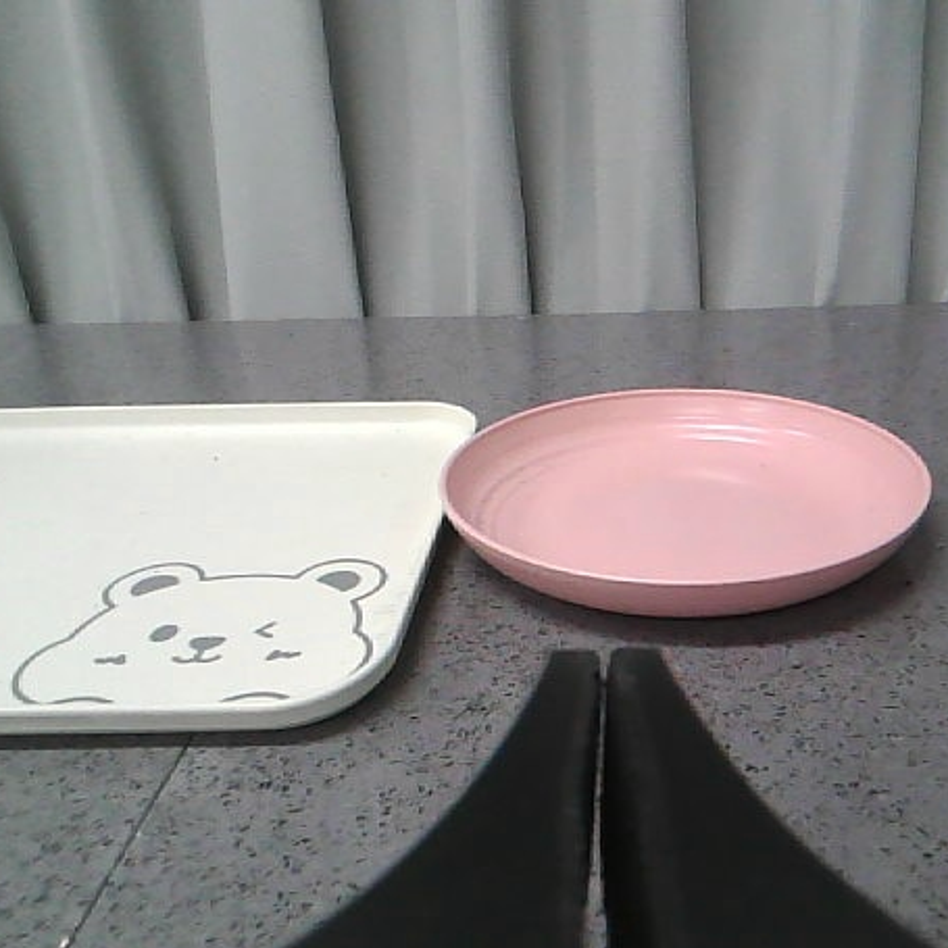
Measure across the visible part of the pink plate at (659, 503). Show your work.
Actual span ≈ 18.6 cm
Opposite edges: (444, 503), (926, 503)
Apparent span = 926 - 444 = 482 px
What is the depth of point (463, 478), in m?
0.44
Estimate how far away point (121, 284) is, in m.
0.77
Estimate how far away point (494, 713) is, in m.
0.32
